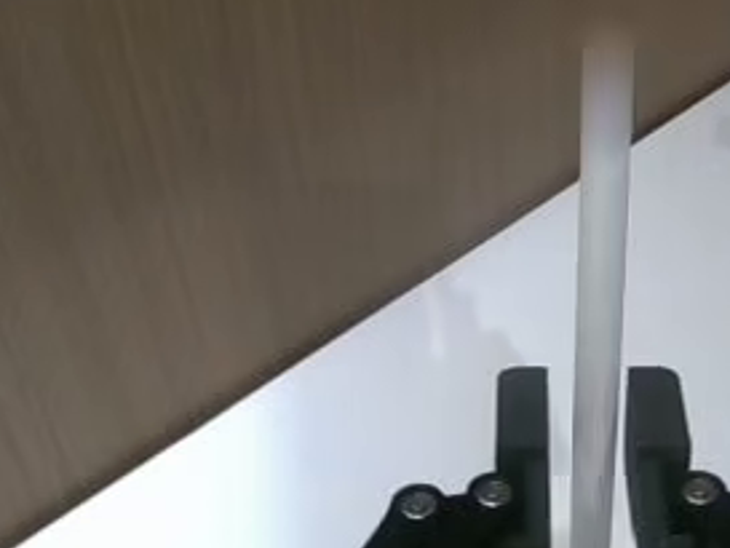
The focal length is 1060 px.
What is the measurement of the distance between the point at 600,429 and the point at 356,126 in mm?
277

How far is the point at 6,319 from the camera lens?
359 millimetres

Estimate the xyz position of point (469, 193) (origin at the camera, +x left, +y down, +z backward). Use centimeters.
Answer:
(-4.9, -3.8, -49.3)

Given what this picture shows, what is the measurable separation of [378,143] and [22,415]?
16.6 centimetres

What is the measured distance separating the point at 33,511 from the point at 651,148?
0.348 meters

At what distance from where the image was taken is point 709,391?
1.351ft

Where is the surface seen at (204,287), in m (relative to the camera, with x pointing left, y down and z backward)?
(0.058, 0.004, -0.409)

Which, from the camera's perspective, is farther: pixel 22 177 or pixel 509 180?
pixel 509 180

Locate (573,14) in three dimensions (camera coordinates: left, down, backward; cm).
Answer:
(-10.0, -12.5, -49.1)

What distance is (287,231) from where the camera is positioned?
1.394 ft

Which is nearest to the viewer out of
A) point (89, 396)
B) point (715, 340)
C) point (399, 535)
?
point (399, 535)

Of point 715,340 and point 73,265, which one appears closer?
point 73,265

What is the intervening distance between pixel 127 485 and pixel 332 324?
0.106 meters

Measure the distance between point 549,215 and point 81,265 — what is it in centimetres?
24.0

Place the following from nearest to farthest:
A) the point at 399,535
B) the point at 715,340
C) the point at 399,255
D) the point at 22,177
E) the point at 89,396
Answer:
the point at 399,535
the point at 22,177
the point at 89,396
the point at 715,340
the point at 399,255

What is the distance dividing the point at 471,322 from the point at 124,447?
14.8 cm

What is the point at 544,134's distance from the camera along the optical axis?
0.514m

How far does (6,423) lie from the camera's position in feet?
1.236

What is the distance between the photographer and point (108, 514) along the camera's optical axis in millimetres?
406

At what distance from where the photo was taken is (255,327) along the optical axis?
1.435 ft

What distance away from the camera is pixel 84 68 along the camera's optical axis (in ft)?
1.109

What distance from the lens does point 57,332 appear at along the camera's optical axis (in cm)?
37.5

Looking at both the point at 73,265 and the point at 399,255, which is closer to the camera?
the point at 73,265
